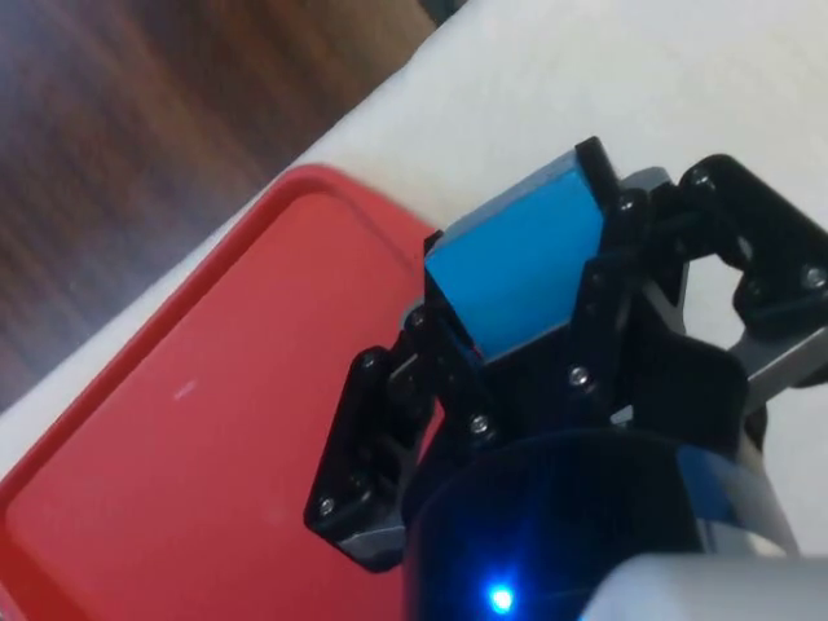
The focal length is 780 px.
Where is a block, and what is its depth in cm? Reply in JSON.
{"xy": [518, 265], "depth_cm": 19.7}
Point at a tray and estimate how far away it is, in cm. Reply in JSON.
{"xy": [221, 453], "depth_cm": 44.1}
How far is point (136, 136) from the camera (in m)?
0.440
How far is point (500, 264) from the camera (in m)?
0.198
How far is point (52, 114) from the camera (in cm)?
45.0
